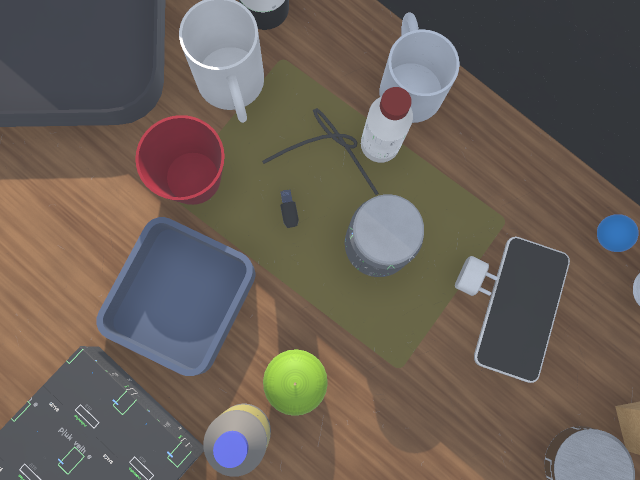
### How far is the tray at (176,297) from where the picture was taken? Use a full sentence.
The distance between the lens and the tray at (176,297) is 69cm.

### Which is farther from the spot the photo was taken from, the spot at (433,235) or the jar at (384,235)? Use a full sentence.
Checking the spot at (433,235) against the jar at (384,235), the farther from the camera turns out to be the spot at (433,235).

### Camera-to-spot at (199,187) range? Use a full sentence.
Relative to the camera, the spot at (199,187) sits at a depth of 71cm.

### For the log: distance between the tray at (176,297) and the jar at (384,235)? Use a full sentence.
The distance of the tray at (176,297) from the jar at (384,235) is about 25cm.

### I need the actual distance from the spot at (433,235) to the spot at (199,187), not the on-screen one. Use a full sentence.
The real-world distance between the spot at (433,235) and the spot at (199,187) is approximately 28cm.

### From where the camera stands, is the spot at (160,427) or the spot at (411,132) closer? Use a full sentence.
Measured from the camera, the closer of the spot at (160,427) and the spot at (411,132) is the spot at (160,427).

